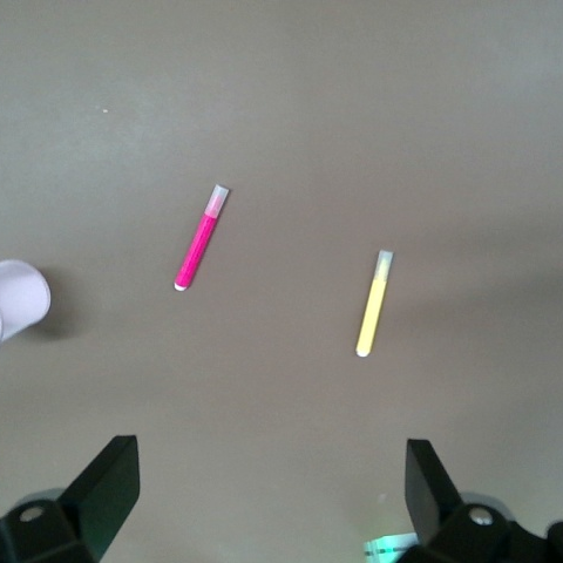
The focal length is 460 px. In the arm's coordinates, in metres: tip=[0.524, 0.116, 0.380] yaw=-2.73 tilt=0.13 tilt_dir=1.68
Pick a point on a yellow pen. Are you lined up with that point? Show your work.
Yellow pen: at (375, 299)
Spot straight below the gripper: (306, 256)
Gap right in the picture: about 0.083 m
Gap up in the picture: about -0.053 m
Picture right, in the arm's axes = (cos(yaw), sin(yaw)) = (cos(-2.73), sin(-2.73)) = (-0.916, -0.400)
Picture up, in the arm's axes = (-sin(yaw), cos(yaw)) = (0.400, -0.916)
Move = gap right * picture right + gap up * picture up = 0.083 * (-0.916, -0.400) + (-0.053) * (0.400, -0.916) = (-0.097, 0.015) m
New position = tip + move = (0.524, 0.116) + (-0.097, 0.015) = (0.427, 0.131) m
Length of the move = sqrt((-0.097)^2 + 0.015^2) = 0.098 m
Lined up (within 0.02 m)? 0.098 >= 0.02, so no
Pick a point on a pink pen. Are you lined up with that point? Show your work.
Pink pen: at (216, 202)
Spot straight below the gripper: (306, 256)
Gap right in the picture: about -0.101 m
Gap up in the picture: about 0.065 m
Picture right, in the arm's axes = (cos(yaw), sin(yaw)) = (cos(-2.73), sin(-2.73)) = (-0.916, -0.400)
Picture up, in the arm's axes = (-sin(yaw), cos(yaw)) = (0.400, -0.916)
Move = gap right * picture right + gap up * picture up = -0.101 * (-0.916, -0.400) + 0.065 * (0.400, -0.916) = (0.119, -0.019) m
New position = tip + move = (0.524, 0.116) + (0.119, -0.019) = (0.643, 0.097) m
Length of the move = sqrt(0.119^2 + (-0.019)^2) = 0.121 m
Lined up (within 0.02 m)? 0.121 >= 0.02, so no
